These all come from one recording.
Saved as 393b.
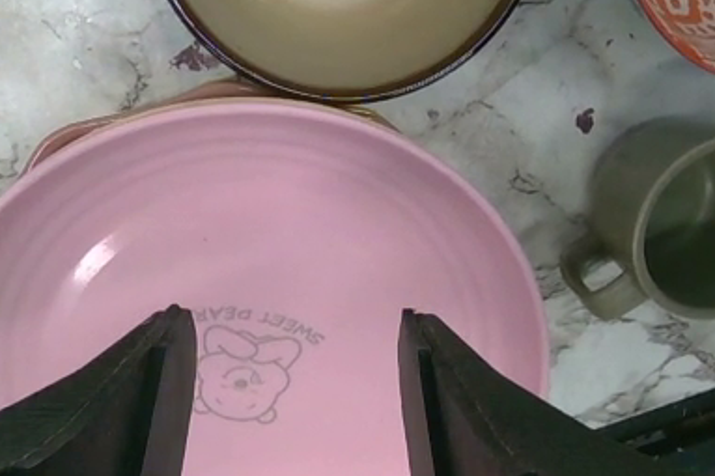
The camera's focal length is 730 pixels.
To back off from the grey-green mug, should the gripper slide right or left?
left

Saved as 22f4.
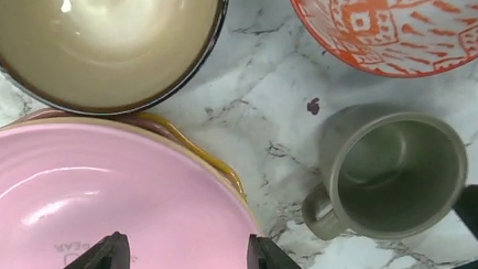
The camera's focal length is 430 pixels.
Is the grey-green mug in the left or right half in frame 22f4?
right

